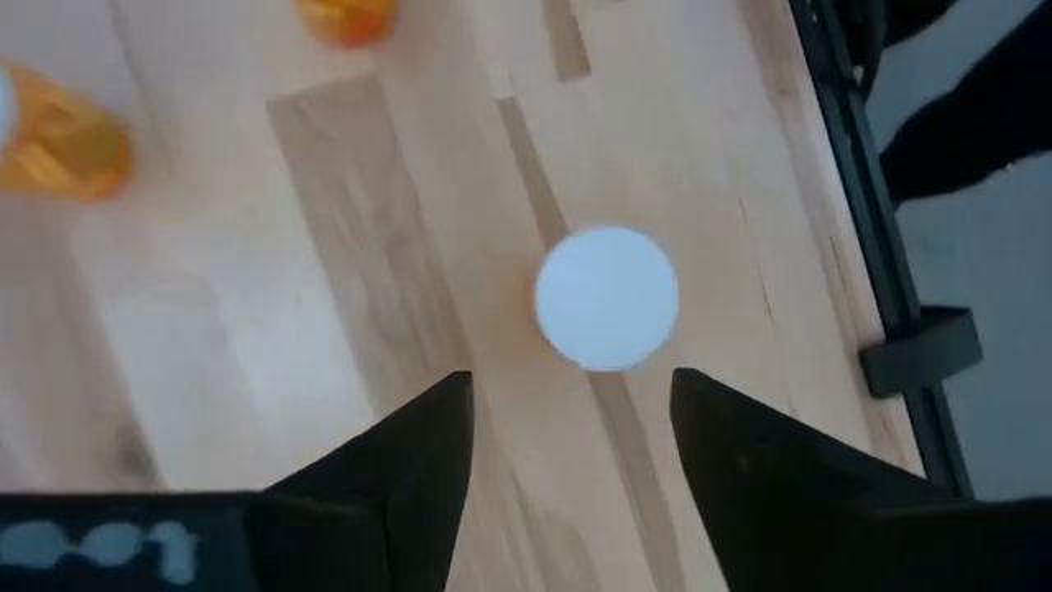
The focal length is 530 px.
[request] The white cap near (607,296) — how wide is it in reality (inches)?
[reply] 1.8 in or so.
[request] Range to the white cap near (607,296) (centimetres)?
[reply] 16.7 cm from the camera.
